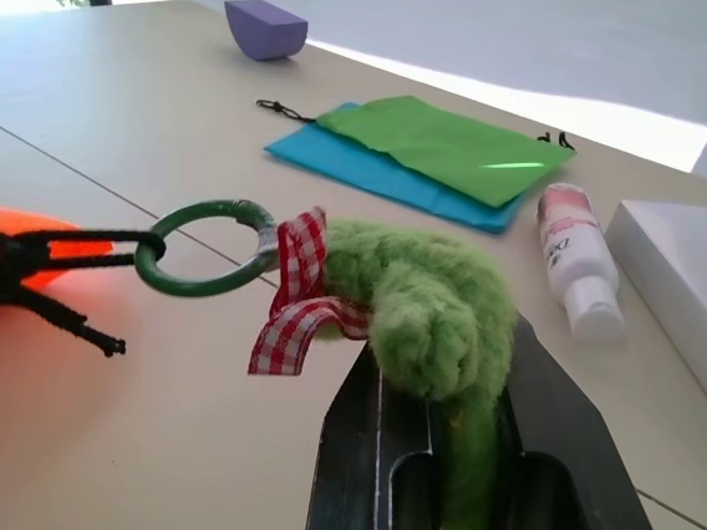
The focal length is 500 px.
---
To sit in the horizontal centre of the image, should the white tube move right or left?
left
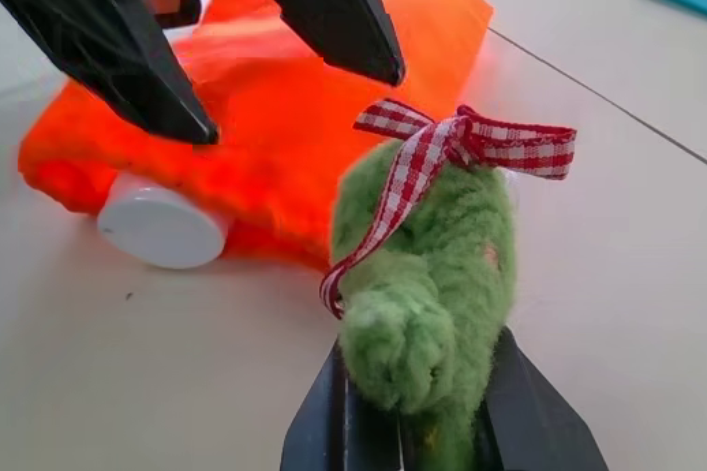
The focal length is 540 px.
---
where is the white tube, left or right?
left
